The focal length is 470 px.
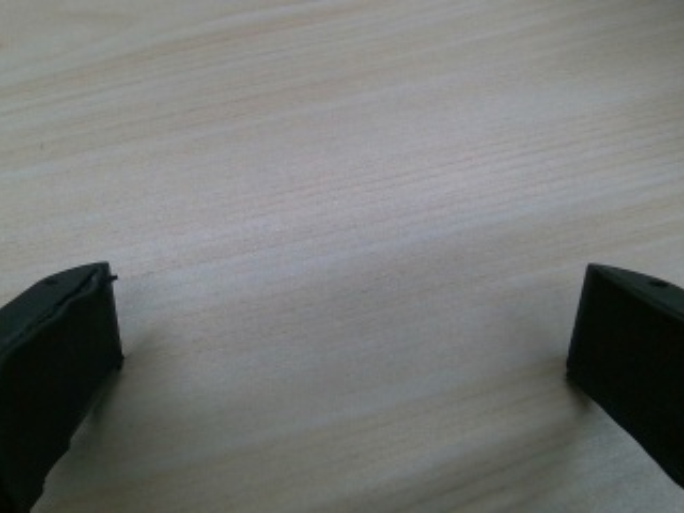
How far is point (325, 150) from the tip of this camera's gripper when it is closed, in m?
0.036

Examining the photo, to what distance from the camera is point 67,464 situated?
3.31 inches

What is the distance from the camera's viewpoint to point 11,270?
0.101 metres

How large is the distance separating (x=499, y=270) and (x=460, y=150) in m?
0.035

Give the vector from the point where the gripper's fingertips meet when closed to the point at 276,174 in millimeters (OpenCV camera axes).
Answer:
(-16, -29, 4)

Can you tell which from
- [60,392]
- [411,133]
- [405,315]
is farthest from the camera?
[411,133]

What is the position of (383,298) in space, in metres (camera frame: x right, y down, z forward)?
(0.009, 0.009, 0.104)

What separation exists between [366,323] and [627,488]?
0.186 ft

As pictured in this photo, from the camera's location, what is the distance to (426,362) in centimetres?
9.9

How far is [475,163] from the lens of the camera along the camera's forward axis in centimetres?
12.3

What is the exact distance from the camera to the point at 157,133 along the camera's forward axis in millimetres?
121

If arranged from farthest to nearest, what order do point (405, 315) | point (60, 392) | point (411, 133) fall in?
1. point (411, 133)
2. point (405, 315)
3. point (60, 392)

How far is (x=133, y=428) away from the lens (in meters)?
0.088

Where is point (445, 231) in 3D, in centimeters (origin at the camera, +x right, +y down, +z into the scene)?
(2.4, -0.6, 11.3)

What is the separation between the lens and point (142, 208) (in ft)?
0.362

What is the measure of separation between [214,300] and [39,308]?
0.040m

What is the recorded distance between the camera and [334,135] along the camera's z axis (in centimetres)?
12.4

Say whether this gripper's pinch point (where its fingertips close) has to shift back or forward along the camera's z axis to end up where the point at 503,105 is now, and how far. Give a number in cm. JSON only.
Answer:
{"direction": "forward", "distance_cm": 1.9}

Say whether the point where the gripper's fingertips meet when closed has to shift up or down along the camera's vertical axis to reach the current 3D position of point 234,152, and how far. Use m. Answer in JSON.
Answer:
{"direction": "up", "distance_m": 0.035}

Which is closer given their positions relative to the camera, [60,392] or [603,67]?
[60,392]

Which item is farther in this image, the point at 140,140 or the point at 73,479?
the point at 140,140

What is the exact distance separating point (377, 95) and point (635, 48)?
8.2 centimetres

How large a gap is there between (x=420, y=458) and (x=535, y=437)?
2.3 centimetres

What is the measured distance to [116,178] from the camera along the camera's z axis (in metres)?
0.114

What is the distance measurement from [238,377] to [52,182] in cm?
7.1

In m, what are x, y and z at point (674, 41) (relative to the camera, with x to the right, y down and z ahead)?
(0.101, -0.065, 0.150)

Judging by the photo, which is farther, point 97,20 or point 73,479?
point 97,20
